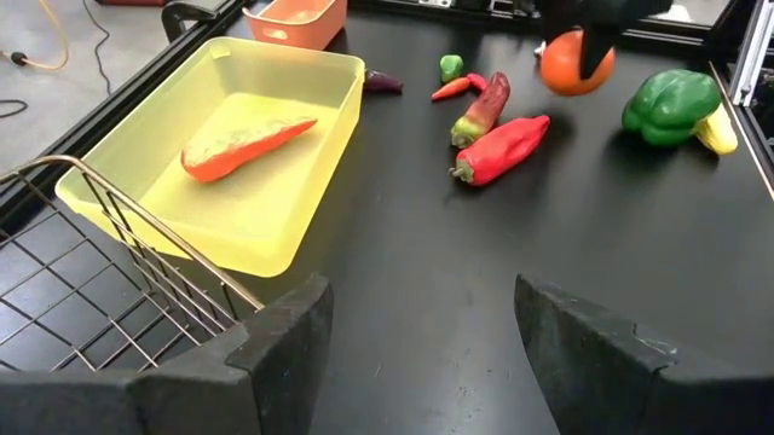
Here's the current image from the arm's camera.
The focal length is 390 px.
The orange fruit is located 42 centimetres from the end effector's fingertips.
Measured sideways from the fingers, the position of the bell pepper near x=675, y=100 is 29 centimetres right.
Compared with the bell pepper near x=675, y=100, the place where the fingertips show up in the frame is lower.
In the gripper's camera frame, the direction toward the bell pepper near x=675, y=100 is up.
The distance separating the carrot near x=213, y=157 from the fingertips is 33 centimetres.
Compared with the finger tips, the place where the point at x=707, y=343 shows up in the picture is lower.
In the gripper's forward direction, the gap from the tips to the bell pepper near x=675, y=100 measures 33 centimetres.
